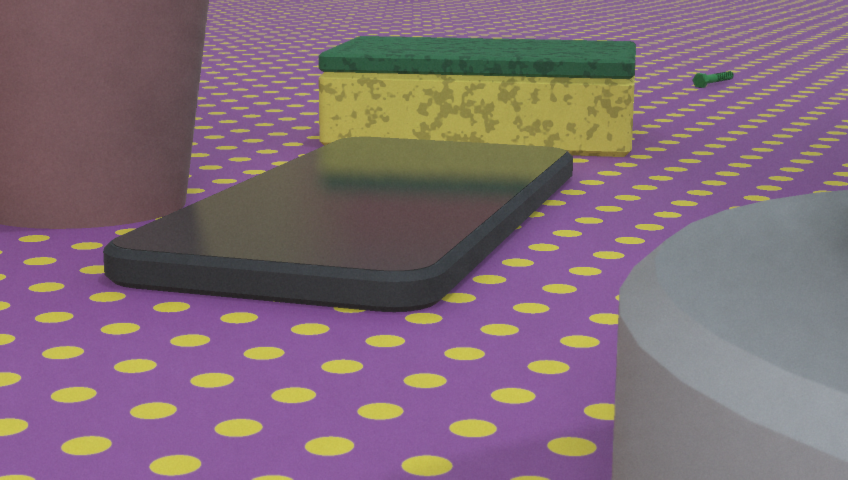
Input: So how far away from us is the sponge @ (x=481, y=91) in this picture?
Output: 42.7 cm
Input: So how far away from us is the phone @ (x=346, y=225) in this picture?
Output: 29.6 cm
Input: So how far away from us is the bolt @ (x=706, y=80) in this picture?
Output: 59.5 cm
Input: So how far away from us is the point at (x=428, y=474) in this picture?
Output: 18.5 cm
Input: So how far away from us is the point at (x=790, y=473) in this picture?
Output: 11.8 cm
Input: So how far away from us is the point at (x=295, y=190) in this picture?
Output: 33.3 cm
